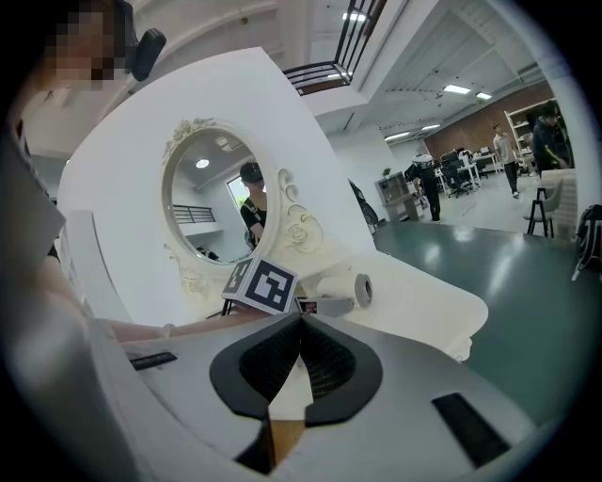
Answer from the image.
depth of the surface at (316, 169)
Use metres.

Around 0.47 m.

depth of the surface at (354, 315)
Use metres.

Around 0.27 m.

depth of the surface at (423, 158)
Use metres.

Around 1.99 m.

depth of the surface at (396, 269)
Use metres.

Around 0.34 m.

